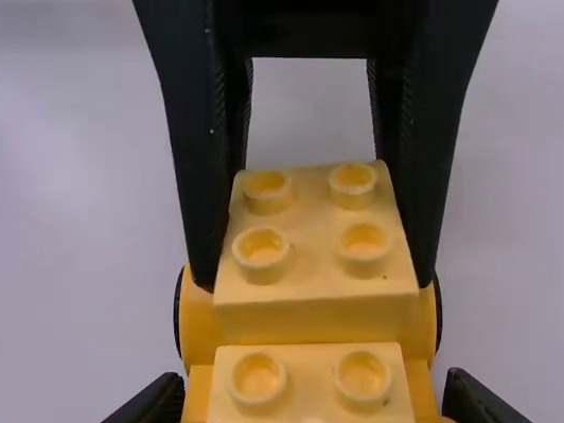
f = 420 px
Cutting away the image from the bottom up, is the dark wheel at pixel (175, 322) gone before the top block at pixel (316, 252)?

yes

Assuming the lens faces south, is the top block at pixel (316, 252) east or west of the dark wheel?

west

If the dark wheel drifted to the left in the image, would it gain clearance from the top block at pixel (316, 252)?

yes

